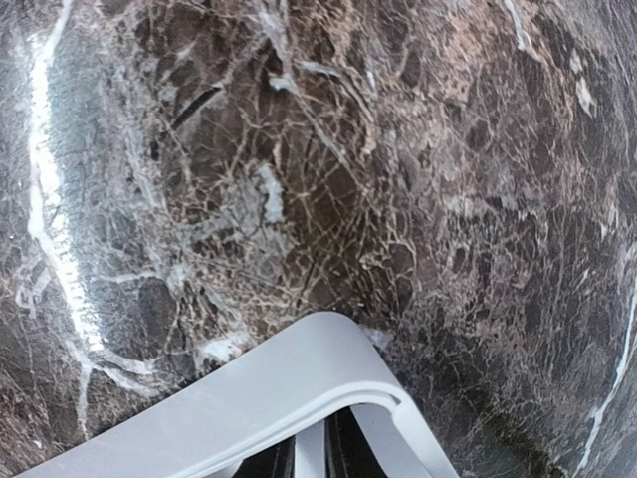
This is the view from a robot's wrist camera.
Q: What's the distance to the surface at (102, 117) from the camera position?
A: The surface at (102, 117) sits about 8.1 cm away.
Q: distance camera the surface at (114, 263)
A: 8.7 cm, roughly.
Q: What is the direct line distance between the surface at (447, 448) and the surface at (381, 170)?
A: I get 11.2 cm.
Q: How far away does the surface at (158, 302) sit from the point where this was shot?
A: Close to 9.0 cm.
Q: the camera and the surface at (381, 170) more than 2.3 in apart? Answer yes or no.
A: yes
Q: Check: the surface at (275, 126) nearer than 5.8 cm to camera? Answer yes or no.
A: no
